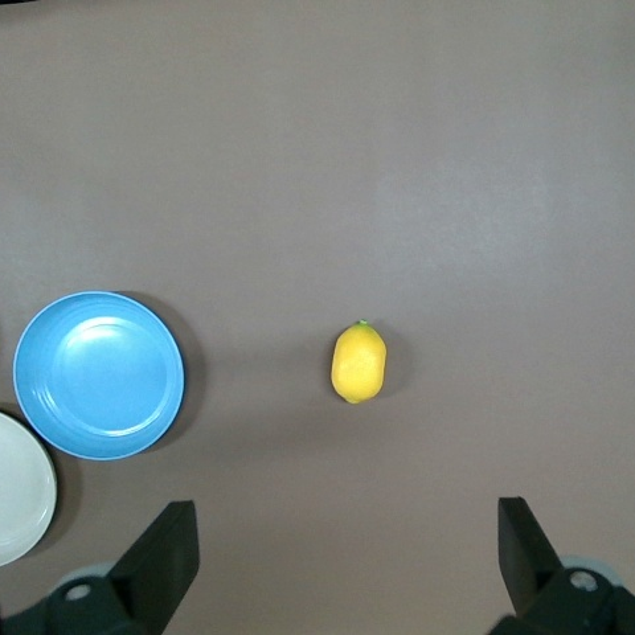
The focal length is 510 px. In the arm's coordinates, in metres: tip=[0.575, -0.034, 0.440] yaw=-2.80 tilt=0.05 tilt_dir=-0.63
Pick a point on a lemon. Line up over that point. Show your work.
Lemon: pixel (360, 361)
Spot straight below the gripper: (381, 348)
Gap right in the picture ~ -0.021 m
Gap up in the picture ~ -0.013 m
Picture right, in the arm's axes = (cos(yaw), sin(yaw)) = (cos(-2.80), sin(-2.80)) = (-0.942, -0.335)
Picture up, in the arm's axes = (-sin(yaw), cos(yaw)) = (0.335, -0.942)
Move = gap right * picture right + gap up * picture up = -0.021 * (-0.942, -0.335) + (-0.013) * (0.335, -0.942) = (0.015, 0.019) m
New position = tip + move = (0.575, -0.034) + (0.015, 0.019) = (0.590, -0.015) m
Length of the move = sqrt(0.015**2 + 0.019**2) = 0.024 m
Lined up before the move (within 0.02 m)? 0.024 >= 0.02, so no
